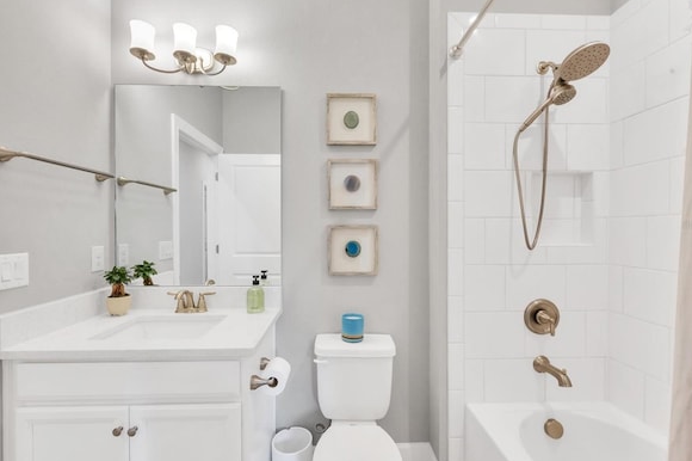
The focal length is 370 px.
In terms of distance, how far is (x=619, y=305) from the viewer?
1.58 meters

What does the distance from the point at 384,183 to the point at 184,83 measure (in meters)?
1.10

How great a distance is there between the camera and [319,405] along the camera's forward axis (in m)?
1.77

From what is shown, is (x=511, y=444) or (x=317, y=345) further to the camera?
(x=317, y=345)

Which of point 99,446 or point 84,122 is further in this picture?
point 84,122

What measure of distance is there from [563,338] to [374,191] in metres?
1.07

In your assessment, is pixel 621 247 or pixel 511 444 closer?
pixel 511 444

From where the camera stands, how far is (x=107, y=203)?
172 cm

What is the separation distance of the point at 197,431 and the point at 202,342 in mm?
274

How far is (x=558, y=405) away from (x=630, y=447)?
0.26m

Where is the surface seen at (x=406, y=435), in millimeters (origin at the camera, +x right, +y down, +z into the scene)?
(297, 1010, 1826)

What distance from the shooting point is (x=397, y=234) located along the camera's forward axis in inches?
71.2

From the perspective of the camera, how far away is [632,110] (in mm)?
1501

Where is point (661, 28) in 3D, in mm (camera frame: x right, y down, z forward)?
(1175, -754, 1361)

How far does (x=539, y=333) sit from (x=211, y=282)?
1.52 metres

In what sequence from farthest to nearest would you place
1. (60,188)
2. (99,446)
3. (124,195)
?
(124,195)
(60,188)
(99,446)

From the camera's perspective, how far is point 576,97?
1.62 metres

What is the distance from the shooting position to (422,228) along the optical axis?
182 cm

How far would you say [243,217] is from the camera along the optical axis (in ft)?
5.79

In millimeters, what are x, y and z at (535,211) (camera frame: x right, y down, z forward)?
(847, -84, 1646)

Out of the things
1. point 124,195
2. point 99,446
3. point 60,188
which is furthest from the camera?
point 124,195

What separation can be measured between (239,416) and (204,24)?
1.74 m

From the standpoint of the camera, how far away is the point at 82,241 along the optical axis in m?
1.54
